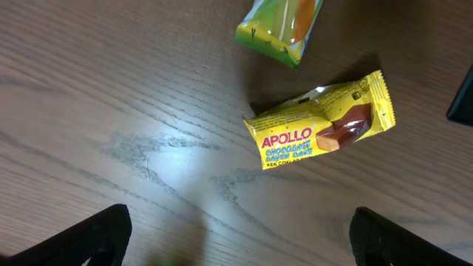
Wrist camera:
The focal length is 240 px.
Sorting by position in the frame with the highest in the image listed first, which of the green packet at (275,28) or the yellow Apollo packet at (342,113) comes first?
The green packet
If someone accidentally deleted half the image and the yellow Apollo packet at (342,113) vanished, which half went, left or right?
Right
